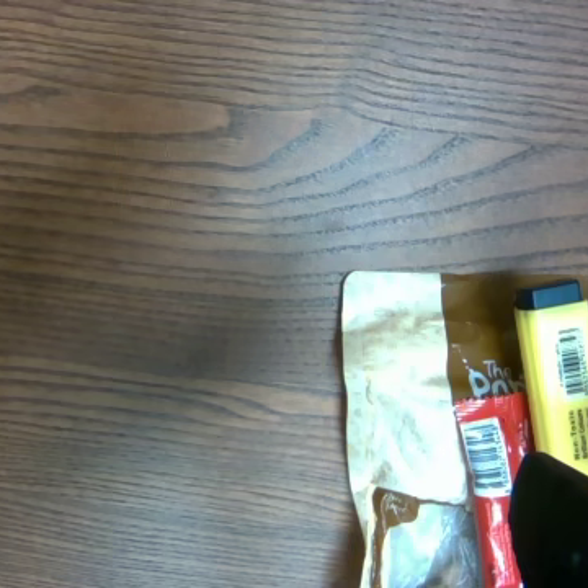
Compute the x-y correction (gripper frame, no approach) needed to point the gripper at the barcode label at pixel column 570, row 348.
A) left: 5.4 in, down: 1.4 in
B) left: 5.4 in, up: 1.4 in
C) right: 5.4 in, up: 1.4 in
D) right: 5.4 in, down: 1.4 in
D
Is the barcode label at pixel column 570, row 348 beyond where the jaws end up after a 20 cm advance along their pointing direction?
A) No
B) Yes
A
